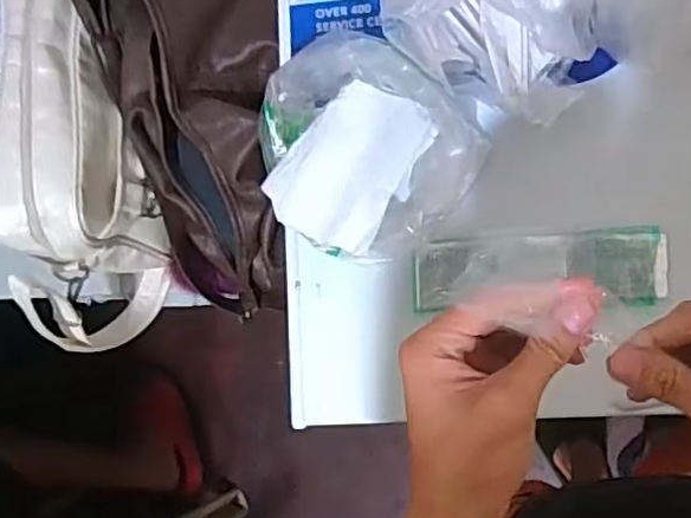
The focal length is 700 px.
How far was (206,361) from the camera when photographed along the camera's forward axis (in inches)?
59.82

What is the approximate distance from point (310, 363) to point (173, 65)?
279 mm

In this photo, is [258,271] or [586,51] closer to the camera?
[586,51]

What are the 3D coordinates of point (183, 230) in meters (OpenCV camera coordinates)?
(-0.153, -0.028, 0.712)

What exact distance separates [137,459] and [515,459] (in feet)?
4.01

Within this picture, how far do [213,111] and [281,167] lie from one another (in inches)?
4.37

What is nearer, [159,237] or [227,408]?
[159,237]

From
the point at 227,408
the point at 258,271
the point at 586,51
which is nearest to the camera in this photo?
the point at 586,51

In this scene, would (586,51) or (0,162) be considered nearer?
(586,51)

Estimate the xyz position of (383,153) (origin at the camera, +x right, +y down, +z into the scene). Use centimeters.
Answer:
(3.1, -8.2, 54.6)

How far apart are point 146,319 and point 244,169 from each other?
0.769 ft

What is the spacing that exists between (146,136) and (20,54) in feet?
0.37

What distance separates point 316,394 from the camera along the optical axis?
0.61 m

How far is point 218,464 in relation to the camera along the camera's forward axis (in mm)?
1503

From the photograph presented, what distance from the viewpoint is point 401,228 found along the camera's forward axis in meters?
0.54

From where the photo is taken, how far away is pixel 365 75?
1.825 ft

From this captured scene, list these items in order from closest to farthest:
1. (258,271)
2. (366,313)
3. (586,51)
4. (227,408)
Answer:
(586,51), (366,313), (258,271), (227,408)

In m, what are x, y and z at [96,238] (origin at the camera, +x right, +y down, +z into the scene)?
(-0.211, -0.017, 0.645)

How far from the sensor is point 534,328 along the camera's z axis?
1.071ft

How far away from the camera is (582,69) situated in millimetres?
534

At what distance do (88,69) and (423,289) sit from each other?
1.135ft

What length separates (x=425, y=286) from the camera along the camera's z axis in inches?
22.76

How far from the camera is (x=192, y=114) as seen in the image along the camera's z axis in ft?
2.09
